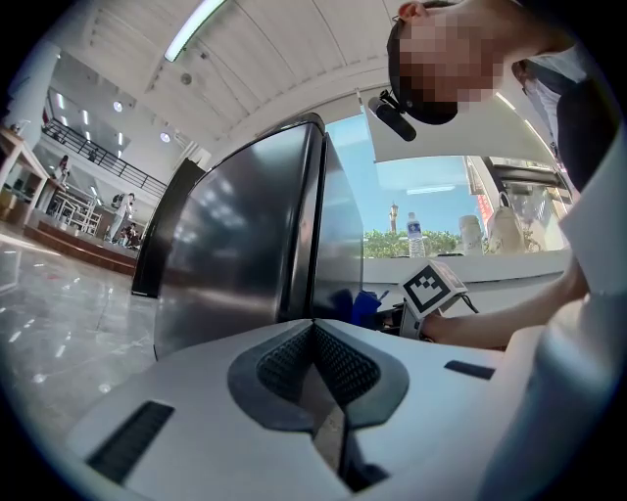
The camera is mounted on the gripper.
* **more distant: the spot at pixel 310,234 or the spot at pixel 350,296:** The spot at pixel 350,296.
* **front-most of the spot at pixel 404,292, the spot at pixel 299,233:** The spot at pixel 299,233.
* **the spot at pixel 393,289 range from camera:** 20.1 inches.
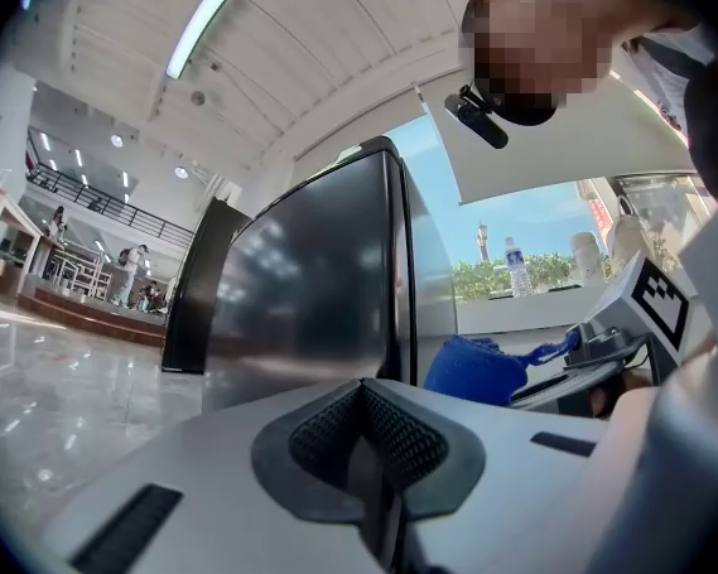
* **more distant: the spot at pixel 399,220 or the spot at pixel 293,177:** The spot at pixel 293,177.
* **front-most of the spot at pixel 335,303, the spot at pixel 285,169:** The spot at pixel 335,303.
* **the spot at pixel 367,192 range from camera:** 6.8 inches.
